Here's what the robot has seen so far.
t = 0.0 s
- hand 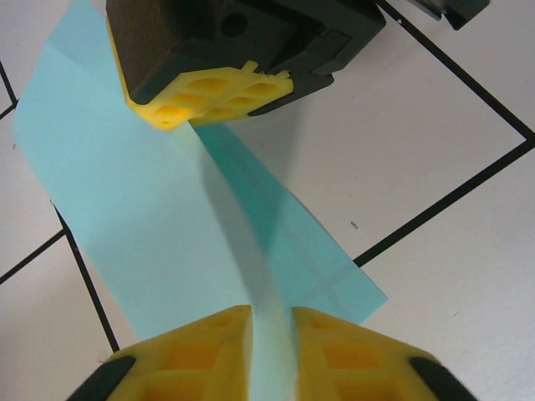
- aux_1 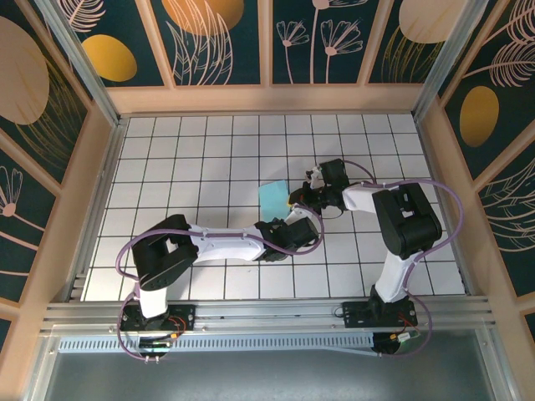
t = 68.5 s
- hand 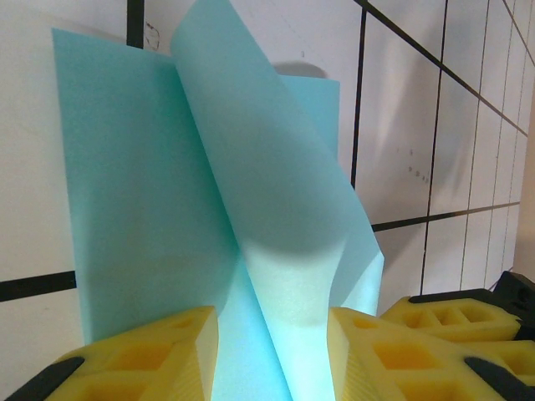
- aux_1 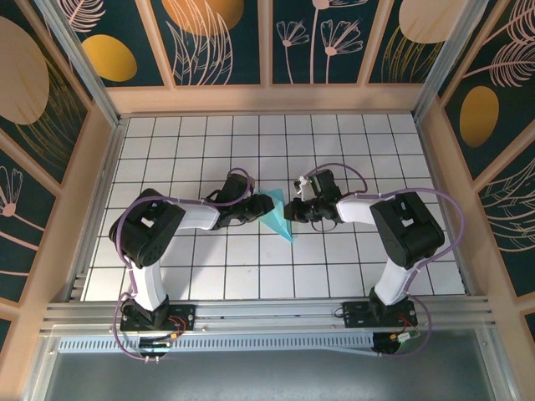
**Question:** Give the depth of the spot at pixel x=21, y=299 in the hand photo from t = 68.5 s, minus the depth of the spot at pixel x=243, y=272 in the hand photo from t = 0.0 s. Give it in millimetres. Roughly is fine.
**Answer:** -83

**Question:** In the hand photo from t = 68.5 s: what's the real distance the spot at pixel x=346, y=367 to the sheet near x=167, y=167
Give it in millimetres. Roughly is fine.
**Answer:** 64

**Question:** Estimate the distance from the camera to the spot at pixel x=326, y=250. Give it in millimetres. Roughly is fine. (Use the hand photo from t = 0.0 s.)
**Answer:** 140

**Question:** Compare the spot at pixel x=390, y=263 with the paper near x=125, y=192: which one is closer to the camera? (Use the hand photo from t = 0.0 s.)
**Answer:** spot at pixel x=390, y=263

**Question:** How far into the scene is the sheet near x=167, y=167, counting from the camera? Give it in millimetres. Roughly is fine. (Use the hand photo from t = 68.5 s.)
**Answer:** 84

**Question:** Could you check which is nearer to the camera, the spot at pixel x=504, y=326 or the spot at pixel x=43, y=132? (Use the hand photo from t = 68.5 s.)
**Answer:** spot at pixel x=43, y=132

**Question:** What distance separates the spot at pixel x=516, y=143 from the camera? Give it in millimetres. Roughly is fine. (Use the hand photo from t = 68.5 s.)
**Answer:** 432

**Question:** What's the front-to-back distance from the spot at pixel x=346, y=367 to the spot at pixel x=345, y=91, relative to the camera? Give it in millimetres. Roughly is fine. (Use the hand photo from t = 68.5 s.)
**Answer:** 64

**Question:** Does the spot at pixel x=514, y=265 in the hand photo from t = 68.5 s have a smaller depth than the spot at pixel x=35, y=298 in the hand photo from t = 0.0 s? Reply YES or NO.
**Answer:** NO

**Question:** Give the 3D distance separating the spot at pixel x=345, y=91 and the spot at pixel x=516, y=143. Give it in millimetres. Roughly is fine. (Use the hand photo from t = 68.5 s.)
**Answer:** 420

